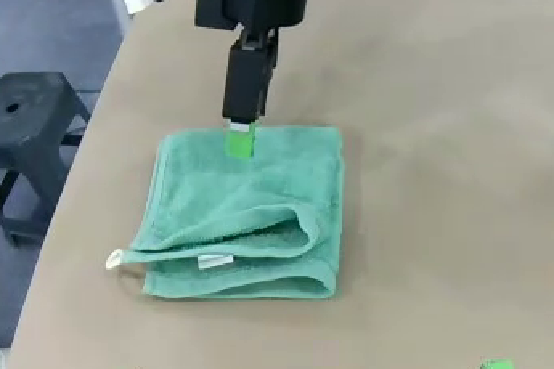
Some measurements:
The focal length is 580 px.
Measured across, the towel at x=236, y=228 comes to 179 mm.
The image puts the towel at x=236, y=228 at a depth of 496 mm.
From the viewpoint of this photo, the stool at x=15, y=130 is 1299 mm away.
